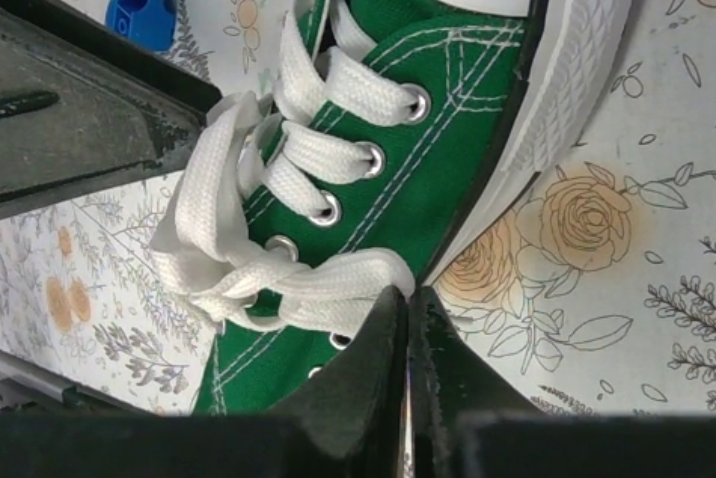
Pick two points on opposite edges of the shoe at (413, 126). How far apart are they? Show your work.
Actual size ≈ 7.0 cm
Opposite edges: (282, 53), (525, 188)
Apparent size = √((525 - 282)² + (188 - 53)²) = 278 px
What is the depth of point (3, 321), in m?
0.540
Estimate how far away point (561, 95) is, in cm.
15.0
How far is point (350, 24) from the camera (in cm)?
15.9
